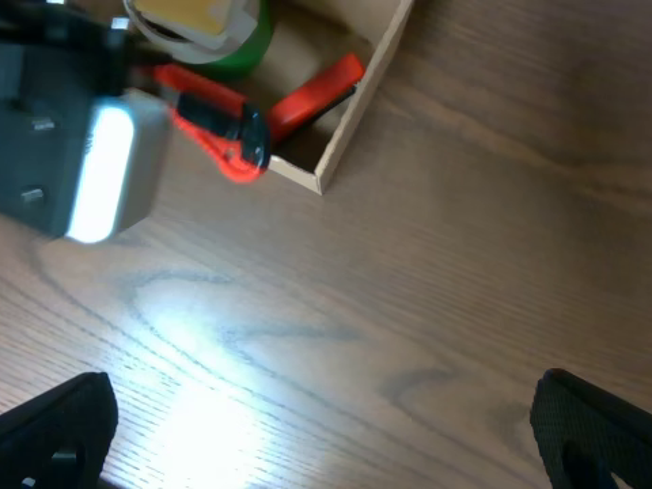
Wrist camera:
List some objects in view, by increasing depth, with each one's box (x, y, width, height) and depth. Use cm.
- green tape roll: [186, 0, 87, 82], 33.6 cm
- cardboard box: [79, 0, 335, 194], 36.2 cm

